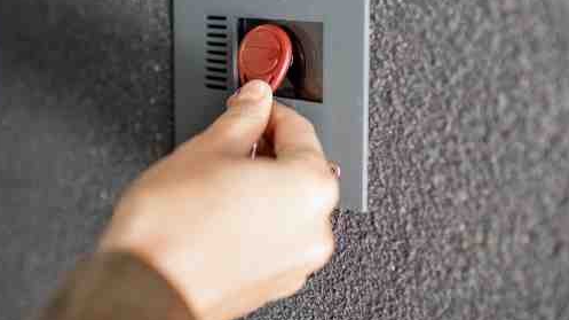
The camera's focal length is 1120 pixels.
Does the speaker grille located at (216, 54) have a width larger than 28 mm?
no
Give me the width of the red key fob located at (266, 55), please.
31 mm
How far is the red key fob located at (266, 55) from where the picture was taken?
635 mm
